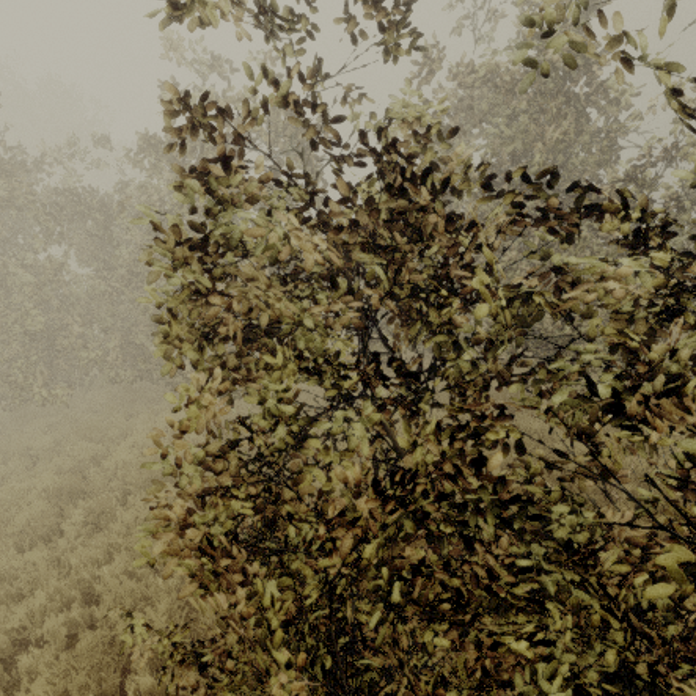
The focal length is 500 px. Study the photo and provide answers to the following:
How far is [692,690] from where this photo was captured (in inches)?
74.7

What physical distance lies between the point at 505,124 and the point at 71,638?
9.25 metres

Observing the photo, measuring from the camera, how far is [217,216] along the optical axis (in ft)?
6.26

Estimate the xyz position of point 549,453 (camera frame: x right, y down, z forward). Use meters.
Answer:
(2.97, 1.59, 7.89)

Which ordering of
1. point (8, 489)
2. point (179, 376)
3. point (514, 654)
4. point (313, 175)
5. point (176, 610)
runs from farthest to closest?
1. point (179, 376)
2. point (313, 175)
3. point (8, 489)
4. point (176, 610)
5. point (514, 654)

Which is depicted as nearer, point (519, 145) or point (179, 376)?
point (519, 145)

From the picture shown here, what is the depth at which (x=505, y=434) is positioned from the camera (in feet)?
5.70

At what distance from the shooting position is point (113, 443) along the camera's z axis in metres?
10.3

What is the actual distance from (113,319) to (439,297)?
11.9 metres

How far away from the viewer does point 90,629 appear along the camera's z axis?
17.8ft

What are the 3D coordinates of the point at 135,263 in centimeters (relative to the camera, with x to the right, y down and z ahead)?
(-501, -199, 1135)

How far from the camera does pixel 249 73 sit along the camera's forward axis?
7.18ft

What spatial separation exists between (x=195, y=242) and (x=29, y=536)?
726 centimetres

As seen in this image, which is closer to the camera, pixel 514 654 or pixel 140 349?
pixel 514 654

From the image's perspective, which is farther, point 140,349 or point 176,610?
point 140,349

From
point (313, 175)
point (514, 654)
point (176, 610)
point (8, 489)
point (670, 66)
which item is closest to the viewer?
point (514, 654)

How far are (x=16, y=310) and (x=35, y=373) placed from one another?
1.52m

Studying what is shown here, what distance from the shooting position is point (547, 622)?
2.01 m

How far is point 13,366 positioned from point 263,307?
10920mm

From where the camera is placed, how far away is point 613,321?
243 cm

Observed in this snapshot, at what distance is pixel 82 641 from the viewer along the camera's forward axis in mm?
4279

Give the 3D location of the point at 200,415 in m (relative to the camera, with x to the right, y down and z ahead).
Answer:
(-0.50, 0.22, 1.62)

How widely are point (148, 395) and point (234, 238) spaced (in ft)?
40.2
